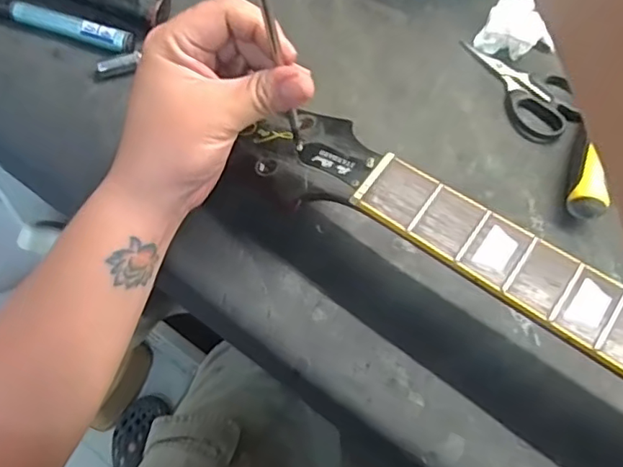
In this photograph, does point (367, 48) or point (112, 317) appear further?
point (367, 48)

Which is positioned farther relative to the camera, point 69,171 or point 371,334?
point 69,171

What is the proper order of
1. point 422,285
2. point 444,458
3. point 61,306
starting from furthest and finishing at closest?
point 422,285 → point 444,458 → point 61,306

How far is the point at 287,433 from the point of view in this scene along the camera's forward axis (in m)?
0.555

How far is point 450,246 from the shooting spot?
35.6 centimetres

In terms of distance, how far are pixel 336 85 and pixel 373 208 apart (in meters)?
0.159

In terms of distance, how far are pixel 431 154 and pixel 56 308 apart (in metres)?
0.308

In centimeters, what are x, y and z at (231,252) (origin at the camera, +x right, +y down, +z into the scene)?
(-6.0, 1.5, 41.1)

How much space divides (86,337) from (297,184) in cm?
17.0

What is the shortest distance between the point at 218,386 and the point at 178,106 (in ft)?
1.216

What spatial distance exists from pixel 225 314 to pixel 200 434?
0.676 ft

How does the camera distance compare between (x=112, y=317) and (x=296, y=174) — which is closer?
(x=112, y=317)

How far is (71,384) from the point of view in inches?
13.23

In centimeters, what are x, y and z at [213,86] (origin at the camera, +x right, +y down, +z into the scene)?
(-5.7, -8.3, 32.9)

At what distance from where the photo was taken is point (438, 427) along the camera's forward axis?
1.214ft

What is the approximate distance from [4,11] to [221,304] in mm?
318

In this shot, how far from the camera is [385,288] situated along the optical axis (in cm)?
41.9

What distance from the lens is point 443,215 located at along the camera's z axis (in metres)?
0.364

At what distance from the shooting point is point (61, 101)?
0.451 metres

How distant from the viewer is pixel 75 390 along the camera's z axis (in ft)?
1.109

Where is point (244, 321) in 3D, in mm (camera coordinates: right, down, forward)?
(-48, 63, 391)

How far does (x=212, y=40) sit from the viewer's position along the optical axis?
330mm

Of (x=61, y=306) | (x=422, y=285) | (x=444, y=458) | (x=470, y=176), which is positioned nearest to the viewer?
(x=61, y=306)
